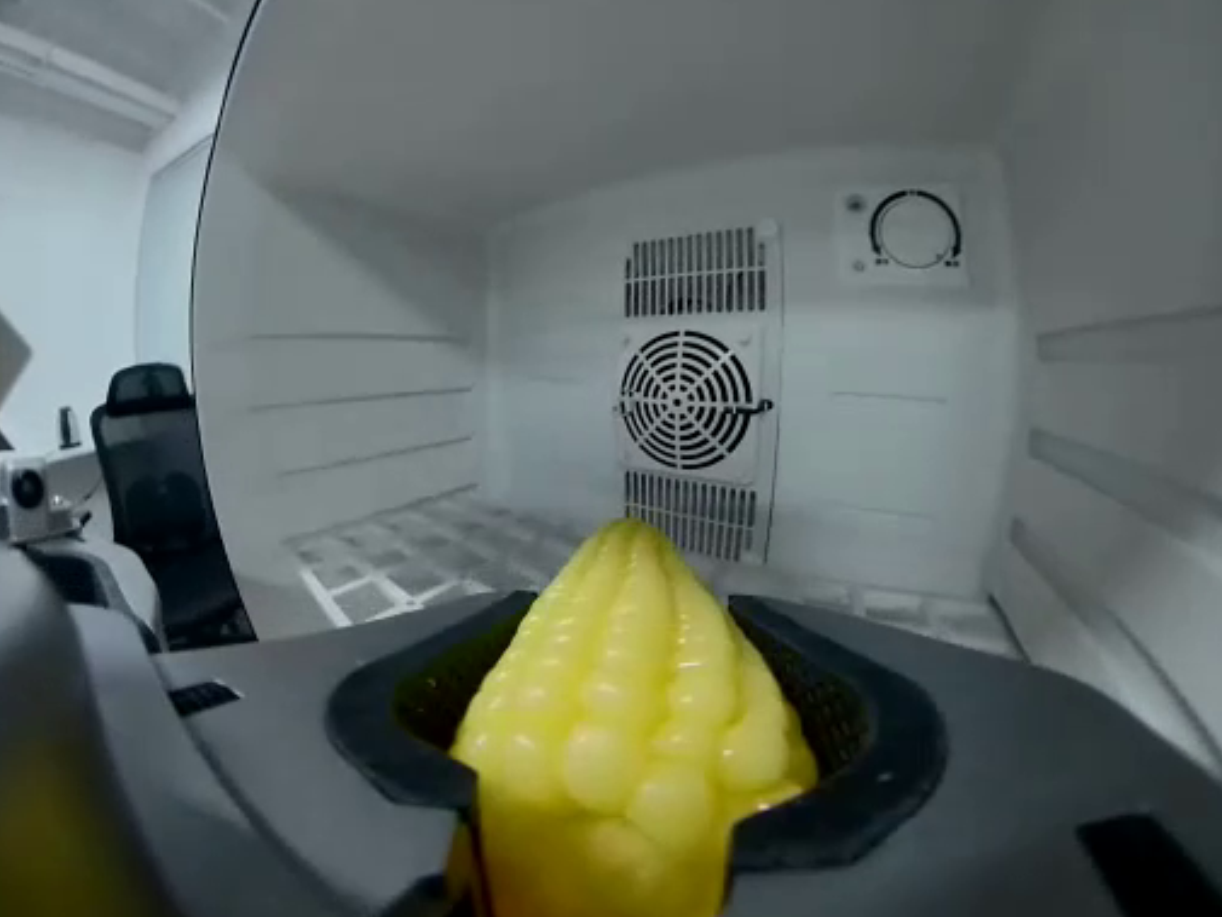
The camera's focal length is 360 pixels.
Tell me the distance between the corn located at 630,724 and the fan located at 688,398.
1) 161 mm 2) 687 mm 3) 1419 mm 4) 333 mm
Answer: 1
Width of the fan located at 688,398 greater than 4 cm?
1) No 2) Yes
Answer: 2
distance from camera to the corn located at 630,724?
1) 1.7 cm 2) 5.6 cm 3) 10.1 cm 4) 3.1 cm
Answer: 2
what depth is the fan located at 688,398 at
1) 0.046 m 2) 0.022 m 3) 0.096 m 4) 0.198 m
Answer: 4
